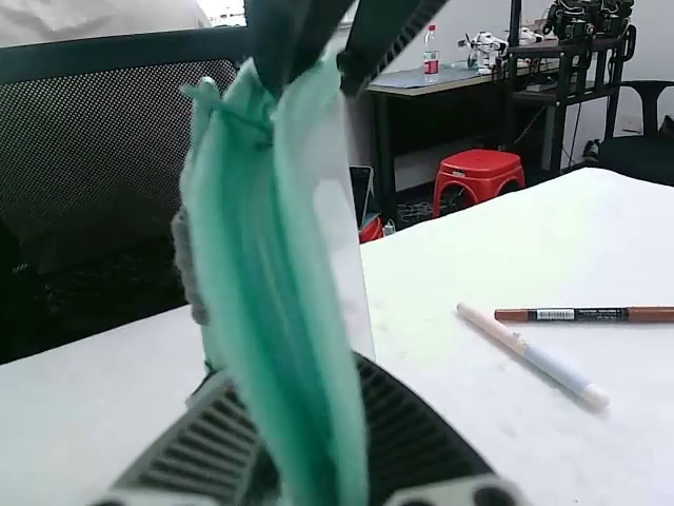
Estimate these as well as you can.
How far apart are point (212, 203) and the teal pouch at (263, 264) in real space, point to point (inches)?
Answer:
0.8in
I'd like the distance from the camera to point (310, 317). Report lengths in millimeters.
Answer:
129mm
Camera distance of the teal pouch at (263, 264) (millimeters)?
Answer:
130mm
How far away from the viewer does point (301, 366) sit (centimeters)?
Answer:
12.7cm
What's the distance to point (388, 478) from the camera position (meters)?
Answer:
0.116m
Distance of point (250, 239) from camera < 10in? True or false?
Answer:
True
